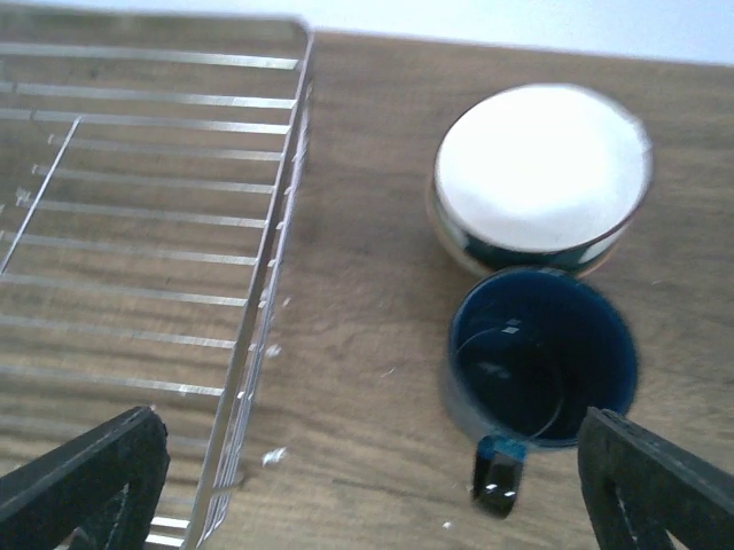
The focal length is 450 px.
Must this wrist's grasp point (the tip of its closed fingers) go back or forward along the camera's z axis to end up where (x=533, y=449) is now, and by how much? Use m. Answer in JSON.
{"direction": "forward", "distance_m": 0.102}

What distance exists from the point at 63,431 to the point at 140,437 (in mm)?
261

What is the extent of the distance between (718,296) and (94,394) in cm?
43.2

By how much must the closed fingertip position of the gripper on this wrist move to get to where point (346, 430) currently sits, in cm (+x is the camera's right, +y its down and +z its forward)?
(-1.3, 6.3, 18.5)

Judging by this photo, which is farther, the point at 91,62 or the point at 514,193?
the point at 91,62

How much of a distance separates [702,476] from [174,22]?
0.541 meters

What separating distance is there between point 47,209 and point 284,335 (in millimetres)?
232

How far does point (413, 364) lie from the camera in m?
0.297

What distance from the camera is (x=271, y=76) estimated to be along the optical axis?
420mm

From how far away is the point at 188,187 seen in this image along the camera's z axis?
367 millimetres

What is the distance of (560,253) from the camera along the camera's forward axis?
0.227 metres

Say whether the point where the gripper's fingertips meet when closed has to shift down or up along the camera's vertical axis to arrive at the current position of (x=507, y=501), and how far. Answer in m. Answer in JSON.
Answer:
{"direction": "down", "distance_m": 0.064}

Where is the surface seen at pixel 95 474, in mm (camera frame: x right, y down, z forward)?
(-43, 32, 71)

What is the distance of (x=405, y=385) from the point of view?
29.1 cm

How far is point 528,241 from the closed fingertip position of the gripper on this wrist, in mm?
170

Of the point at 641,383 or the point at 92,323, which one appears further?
the point at 92,323

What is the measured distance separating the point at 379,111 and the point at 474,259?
201mm

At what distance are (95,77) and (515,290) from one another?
0.438m

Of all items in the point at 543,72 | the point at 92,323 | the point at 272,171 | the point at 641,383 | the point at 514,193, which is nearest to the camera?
the point at 514,193

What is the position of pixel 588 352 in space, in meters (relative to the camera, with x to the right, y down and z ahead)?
(0.122, 0.042, 0.242)

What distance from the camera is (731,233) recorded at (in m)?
0.330

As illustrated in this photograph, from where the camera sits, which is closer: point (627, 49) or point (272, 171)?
point (272, 171)

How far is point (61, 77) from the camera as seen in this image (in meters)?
0.430

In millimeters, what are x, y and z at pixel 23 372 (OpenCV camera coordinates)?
(-234, 67, 303)

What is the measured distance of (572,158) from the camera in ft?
0.832

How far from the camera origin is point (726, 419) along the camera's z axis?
27.4cm

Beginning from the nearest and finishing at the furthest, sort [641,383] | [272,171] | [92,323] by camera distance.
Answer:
1. [641,383]
2. [92,323]
3. [272,171]
